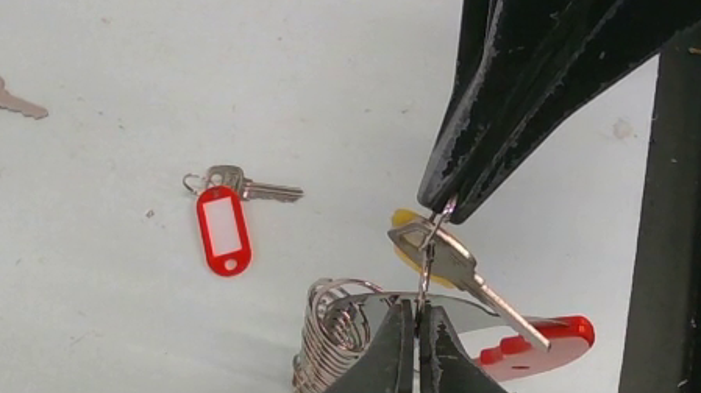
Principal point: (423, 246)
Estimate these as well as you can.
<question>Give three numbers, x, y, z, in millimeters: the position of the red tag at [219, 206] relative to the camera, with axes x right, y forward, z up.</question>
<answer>[-104, 311, 20]</answer>
